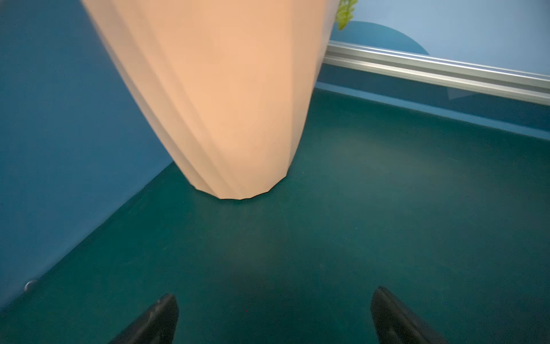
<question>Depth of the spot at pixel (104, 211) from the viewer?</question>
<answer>Roughly 214 millimetres from the viewpoint.</answer>
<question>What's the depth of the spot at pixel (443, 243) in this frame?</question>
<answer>I'd estimate 209 millimetres.</answer>
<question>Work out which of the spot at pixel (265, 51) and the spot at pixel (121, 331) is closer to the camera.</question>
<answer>Pretty sure it's the spot at pixel (265, 51).</answer>
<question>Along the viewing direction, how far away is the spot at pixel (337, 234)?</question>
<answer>It's about 209 millimetres away.</answer>
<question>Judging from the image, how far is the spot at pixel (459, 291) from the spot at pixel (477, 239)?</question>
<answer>Somewhere around 73 millimetres.</answer>
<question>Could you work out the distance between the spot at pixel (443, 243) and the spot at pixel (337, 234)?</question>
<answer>My estimate is 116 millimetres.</answer>
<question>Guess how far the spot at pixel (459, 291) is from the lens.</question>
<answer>Around 180 millimetres.</answer>
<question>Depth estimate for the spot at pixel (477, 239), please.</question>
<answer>Its depth is about 214 millimetres.</answer>
